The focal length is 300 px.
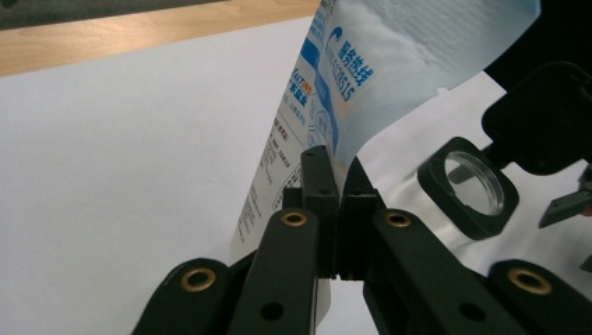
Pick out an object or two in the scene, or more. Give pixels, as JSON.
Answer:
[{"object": "pouch", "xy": [349, 77]}]

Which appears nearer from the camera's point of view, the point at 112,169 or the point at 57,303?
the point at 57,303

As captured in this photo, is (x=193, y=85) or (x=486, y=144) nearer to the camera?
(x=193, y=85)

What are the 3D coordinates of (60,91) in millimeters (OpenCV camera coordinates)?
(-197, -64, 251)

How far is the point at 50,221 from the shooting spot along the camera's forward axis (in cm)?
20.0

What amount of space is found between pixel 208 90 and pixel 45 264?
0.635 ft

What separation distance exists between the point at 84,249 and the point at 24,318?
0.145ft

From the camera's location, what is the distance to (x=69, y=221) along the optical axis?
0.204m

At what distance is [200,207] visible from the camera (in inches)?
9.38

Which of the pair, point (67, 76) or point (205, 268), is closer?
point (205, 268)

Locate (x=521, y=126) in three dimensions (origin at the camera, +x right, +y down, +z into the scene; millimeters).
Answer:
(184, -34, 245)

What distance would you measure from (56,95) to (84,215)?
0.371 feet

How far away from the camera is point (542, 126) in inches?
9.33

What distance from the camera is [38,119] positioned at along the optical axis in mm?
233

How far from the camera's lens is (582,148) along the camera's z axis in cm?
22.6

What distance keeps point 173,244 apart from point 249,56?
0.751 ft

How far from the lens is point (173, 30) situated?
35.9 centimetres

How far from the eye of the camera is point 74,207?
209 mm
